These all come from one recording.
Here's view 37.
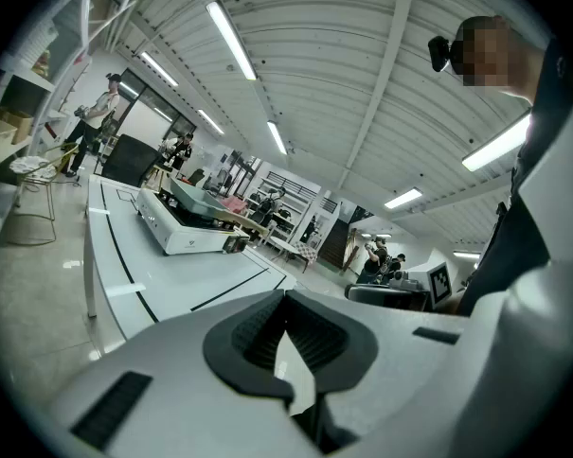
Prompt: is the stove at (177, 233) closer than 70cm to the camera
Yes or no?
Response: yes

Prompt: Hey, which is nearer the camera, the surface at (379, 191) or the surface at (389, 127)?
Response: surface at (389, 127)

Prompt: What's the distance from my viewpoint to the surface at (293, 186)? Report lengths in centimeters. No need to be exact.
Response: 460

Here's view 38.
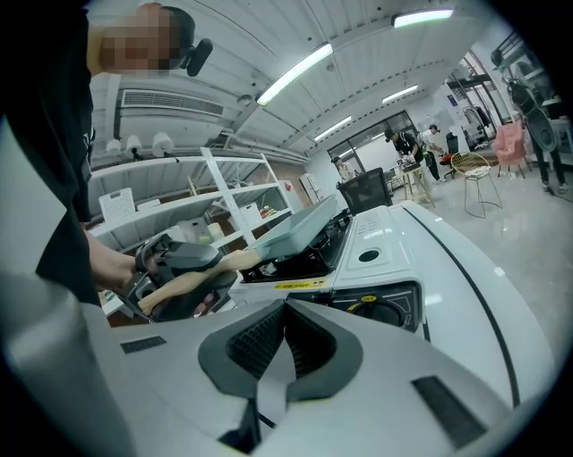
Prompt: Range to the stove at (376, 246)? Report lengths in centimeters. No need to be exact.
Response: 15

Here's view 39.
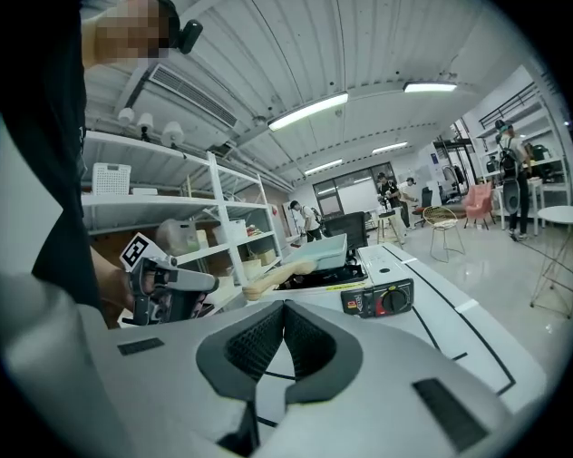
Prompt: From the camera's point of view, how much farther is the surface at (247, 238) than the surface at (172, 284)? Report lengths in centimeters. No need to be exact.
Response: 139

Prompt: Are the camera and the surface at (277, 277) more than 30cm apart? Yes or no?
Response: no

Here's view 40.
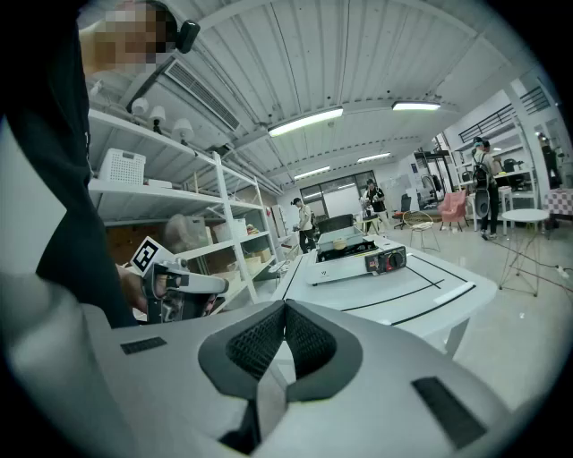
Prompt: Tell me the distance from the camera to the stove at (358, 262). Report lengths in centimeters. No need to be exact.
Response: 38

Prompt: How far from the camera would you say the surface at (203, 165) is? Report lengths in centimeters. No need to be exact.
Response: 116

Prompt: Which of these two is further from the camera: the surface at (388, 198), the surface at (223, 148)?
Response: surface at (388, 198)

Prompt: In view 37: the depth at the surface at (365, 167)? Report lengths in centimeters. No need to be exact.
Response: 279

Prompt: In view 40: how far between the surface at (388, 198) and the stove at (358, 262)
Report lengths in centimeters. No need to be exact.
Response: 562

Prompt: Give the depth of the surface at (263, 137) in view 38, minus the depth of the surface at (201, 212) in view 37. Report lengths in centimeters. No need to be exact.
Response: 250

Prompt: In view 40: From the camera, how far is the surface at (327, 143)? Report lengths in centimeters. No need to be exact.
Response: 317

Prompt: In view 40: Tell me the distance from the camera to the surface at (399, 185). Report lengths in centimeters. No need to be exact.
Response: 419

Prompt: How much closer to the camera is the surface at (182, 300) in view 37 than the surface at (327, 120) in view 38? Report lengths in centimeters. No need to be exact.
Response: 265

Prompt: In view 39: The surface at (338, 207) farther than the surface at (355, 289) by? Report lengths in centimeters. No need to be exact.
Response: 434

